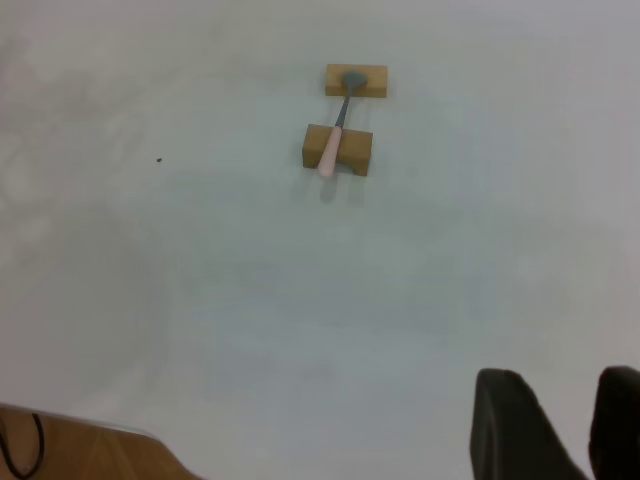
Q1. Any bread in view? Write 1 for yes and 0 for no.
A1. 0

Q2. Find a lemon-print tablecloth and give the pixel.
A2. Not in the image.

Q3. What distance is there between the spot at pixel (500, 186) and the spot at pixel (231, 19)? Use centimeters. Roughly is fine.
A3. ~33 centimetres.

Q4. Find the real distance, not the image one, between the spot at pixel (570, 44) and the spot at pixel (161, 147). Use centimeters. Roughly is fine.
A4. ~43 centimetres.

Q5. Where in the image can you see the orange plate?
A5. Not in frame.

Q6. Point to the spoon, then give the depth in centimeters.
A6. (333, 140), 53 centimetres

